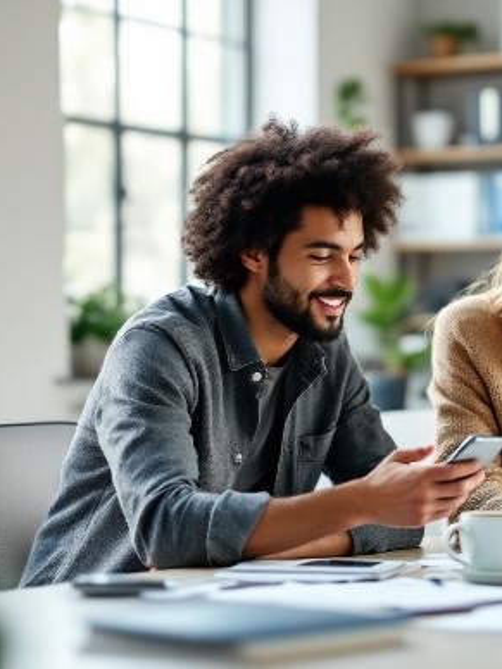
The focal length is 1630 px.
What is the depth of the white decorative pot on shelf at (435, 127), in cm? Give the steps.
Edges: (411, 129), (454, 129)
Actual size across the view ≈ 17.6 cm
Size in pixels = 454 − 411 = 43 px
Distance from the camera = focal length × actual size / size in pixels = 1630 × 17.6 / 43 = 667.2 cm
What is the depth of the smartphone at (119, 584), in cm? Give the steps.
Edges: (72, 586), (167, 586)
Actual size across the view ≈ 9.5 cm
Size in pixels = 167 − 72 = 95 px
Distance from the camera = focal length × actual size / size in pixels = 1630 × 9.5 / 95 = 163.0 cm
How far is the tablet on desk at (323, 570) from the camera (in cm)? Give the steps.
Edges: (221, 570), (403, 570)
Actual size across the view ≈ 20.2 cm
Size in pixels = 403 − 221 = 182 px
Distance from the camera = focal length × actual size / size in pixels = 1630 × 20.2 / 182 = 180.9 cm
